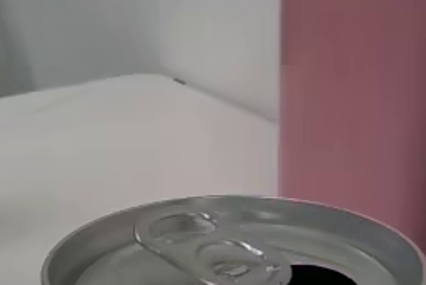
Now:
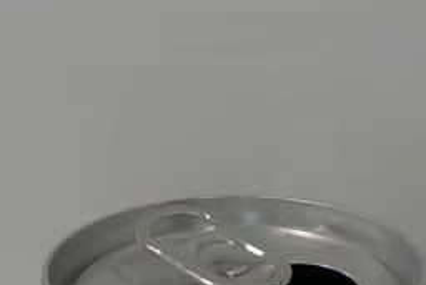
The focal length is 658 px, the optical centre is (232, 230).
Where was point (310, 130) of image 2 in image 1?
out of view
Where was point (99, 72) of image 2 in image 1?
out of view
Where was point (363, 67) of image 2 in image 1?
out of view
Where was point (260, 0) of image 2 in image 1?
out of view
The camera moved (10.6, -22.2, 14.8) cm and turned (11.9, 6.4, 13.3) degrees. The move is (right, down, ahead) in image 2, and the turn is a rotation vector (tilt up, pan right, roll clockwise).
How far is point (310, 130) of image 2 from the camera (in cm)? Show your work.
In image 1: out of view, so can't triangulate
Depth: about 27.0 cm
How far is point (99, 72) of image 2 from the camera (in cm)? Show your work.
In image 1: out of view, so can't triangulate
Depth: about 35.1 cm
